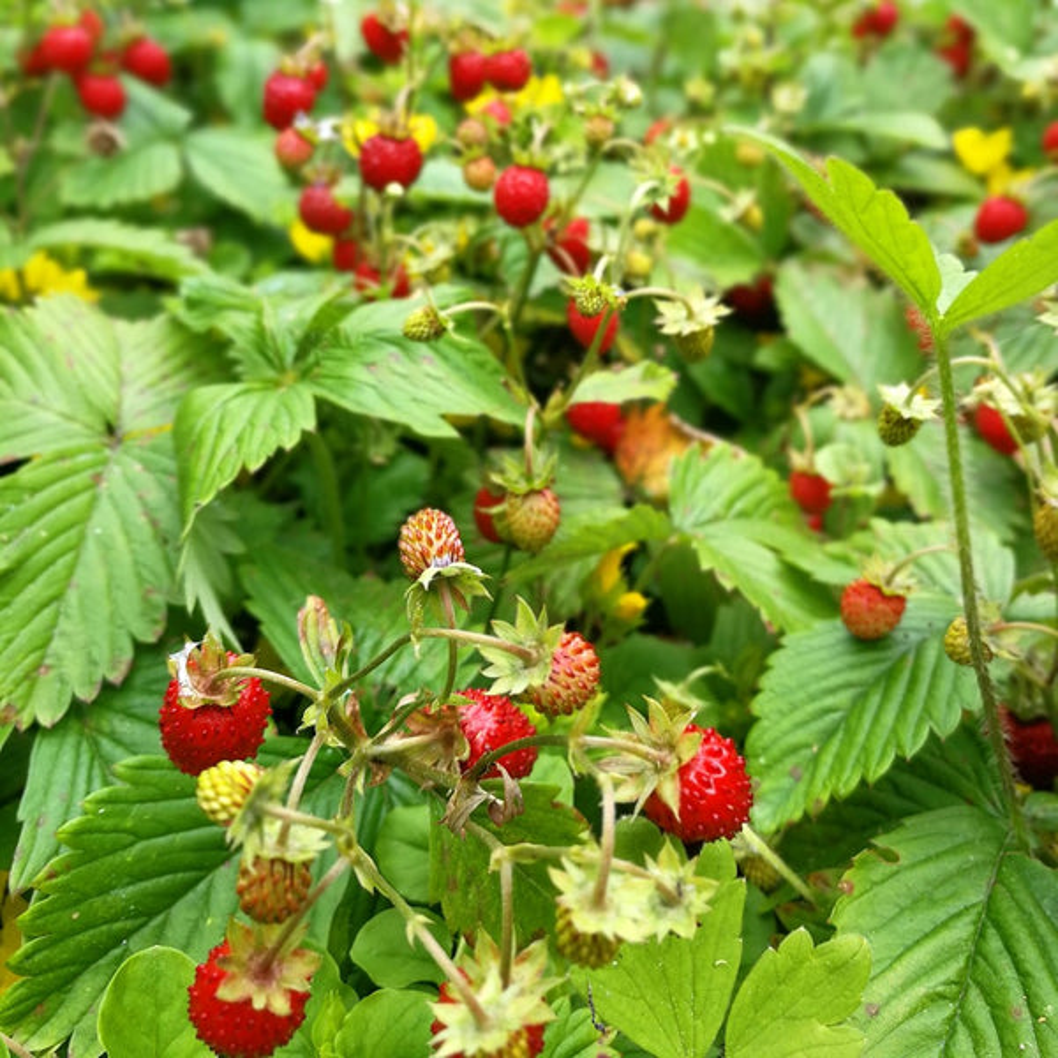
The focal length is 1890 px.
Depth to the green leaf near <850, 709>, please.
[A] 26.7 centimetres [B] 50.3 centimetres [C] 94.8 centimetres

[A]

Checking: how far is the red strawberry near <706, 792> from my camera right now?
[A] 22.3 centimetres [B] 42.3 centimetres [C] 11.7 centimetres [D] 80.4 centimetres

[A]

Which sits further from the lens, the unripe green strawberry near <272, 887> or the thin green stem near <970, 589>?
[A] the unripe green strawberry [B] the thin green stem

[B]

